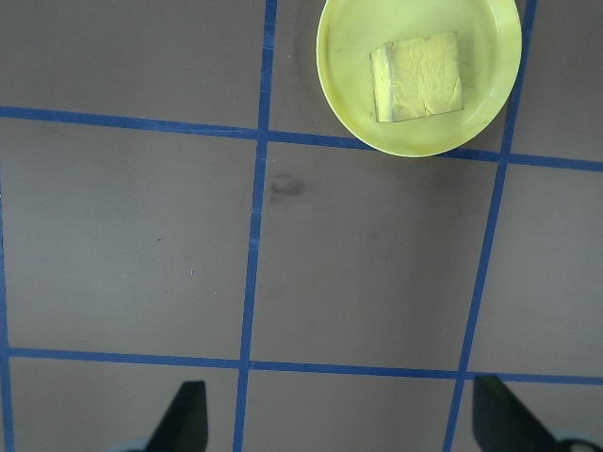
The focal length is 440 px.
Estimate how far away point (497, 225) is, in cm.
44.2
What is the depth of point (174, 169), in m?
0.41
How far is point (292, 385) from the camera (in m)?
0.47
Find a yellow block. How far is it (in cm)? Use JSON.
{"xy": [416, 77], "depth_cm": 34.6}
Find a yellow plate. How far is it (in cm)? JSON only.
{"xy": [348, 56], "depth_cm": 39.4}
